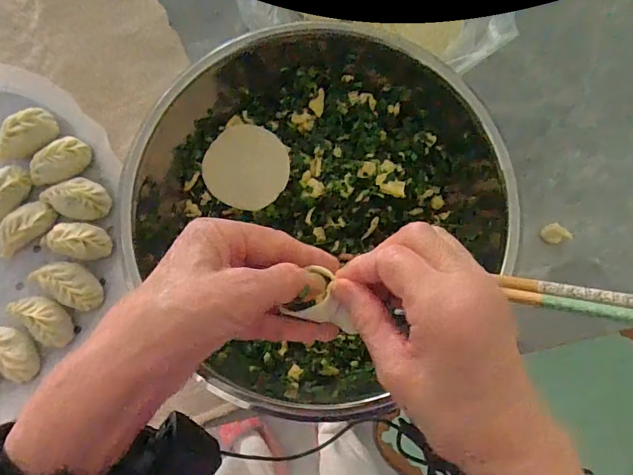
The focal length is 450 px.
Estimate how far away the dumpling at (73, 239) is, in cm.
35.1
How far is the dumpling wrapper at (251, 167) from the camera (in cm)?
34.3
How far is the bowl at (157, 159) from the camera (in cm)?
33.2
